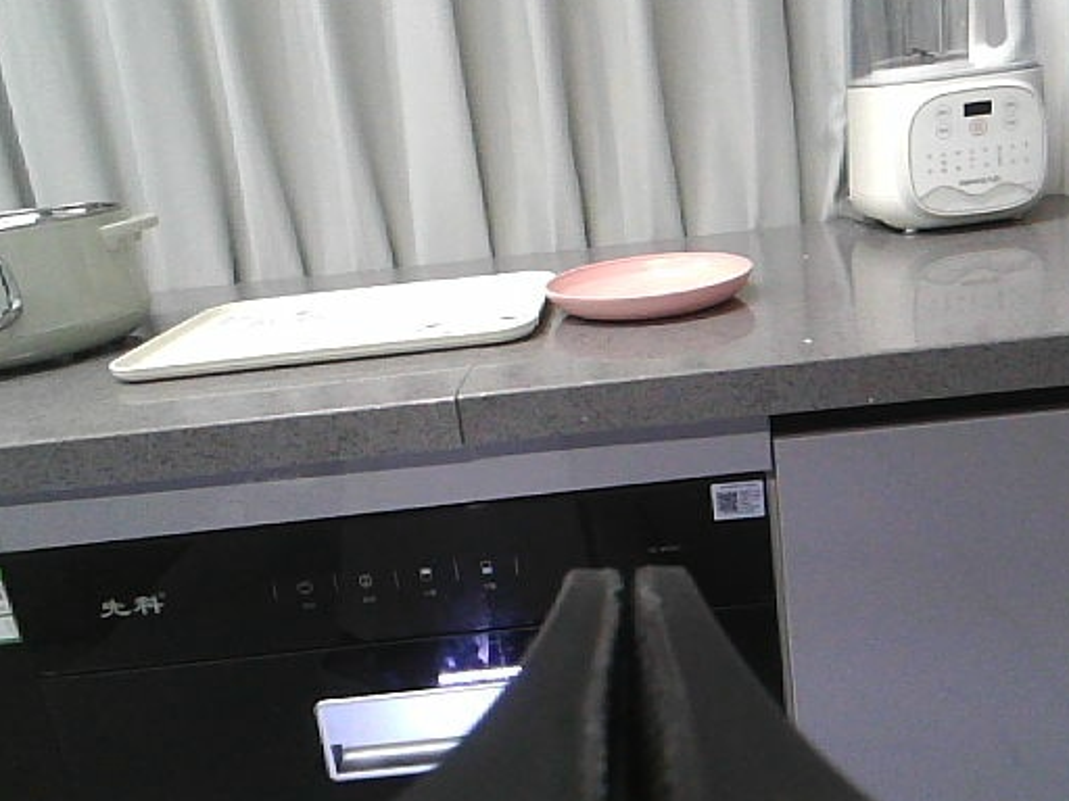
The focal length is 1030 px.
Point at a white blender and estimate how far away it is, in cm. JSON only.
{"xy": [948, 132], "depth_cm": 111.5}
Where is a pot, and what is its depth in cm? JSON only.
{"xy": [53, 274], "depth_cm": 97.0}
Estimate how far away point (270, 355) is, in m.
0.898
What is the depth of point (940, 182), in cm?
113.3
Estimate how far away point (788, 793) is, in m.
0.073
